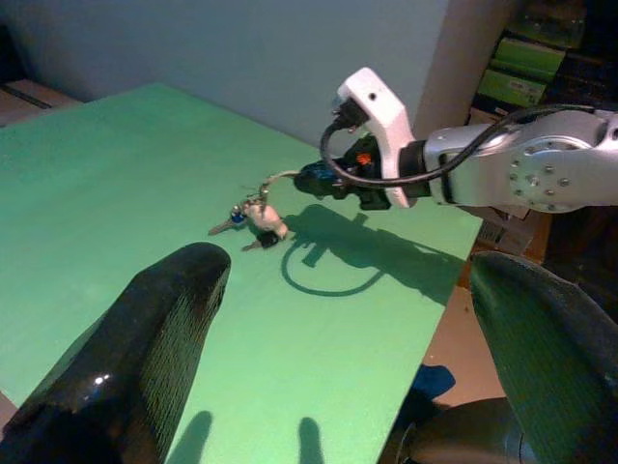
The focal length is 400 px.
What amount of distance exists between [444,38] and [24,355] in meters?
0.501

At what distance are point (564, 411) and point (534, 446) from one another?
1.3 centimetres

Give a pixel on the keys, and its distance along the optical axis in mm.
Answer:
[253,217], 410 mm

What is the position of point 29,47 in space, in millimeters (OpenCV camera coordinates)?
(-596, -388, 813)

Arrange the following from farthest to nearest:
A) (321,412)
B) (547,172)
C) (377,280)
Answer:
(377,280)
(321,412)
(547,172)

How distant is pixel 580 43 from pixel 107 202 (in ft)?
3.085

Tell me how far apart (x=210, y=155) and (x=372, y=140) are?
0.271m

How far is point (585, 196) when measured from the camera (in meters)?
0.242

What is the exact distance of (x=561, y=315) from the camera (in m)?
0.069

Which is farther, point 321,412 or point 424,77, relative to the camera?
point 424,77

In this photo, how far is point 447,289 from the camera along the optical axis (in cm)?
40.2

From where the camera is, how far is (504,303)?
0.279 ft

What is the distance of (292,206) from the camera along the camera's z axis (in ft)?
1.528

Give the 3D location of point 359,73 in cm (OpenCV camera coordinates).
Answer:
(3.3, -11.8, 28.9)

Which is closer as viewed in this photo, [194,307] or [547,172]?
[194,307]

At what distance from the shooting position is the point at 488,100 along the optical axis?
2.863 ft

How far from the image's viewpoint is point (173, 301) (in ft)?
0.226

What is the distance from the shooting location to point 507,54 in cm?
82.8
